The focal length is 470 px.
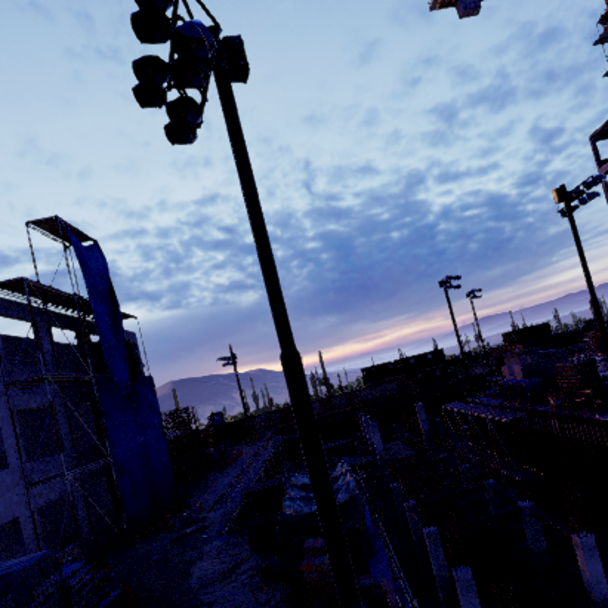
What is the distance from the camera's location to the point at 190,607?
41.1 ft

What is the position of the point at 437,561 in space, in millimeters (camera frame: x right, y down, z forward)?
(6464, 12459, 21434)

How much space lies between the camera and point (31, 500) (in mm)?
18781

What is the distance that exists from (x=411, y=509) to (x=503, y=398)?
43.2 ft

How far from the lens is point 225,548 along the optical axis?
17183mm

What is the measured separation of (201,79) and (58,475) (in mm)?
17442

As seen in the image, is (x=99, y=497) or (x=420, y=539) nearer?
(x=420, y=539)

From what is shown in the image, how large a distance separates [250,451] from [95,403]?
22389 mm

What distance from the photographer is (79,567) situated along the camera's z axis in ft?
43.9

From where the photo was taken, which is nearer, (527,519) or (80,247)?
(527,519)

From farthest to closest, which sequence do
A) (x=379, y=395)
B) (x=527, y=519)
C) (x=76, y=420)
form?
(x=379, y=395)
(x=76, y=420)
(x=527, y=519)

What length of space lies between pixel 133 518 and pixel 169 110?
20.4m

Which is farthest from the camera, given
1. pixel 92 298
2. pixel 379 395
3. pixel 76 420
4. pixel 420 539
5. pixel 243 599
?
pixel 379 395

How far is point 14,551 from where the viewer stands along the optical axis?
22.8 m

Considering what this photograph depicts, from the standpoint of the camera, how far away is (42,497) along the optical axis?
766 inches

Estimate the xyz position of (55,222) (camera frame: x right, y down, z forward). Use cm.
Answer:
(-1230, -393, 2517)

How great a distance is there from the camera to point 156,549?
1942 centimetres

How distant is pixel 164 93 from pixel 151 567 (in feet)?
52.1

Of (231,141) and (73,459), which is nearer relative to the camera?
(231,141)

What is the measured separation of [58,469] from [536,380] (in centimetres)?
2790

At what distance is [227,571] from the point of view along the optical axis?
48.5 feet

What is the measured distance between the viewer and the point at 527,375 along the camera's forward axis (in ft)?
119

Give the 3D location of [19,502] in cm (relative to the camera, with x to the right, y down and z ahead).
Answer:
(-1063, 754, 1811)
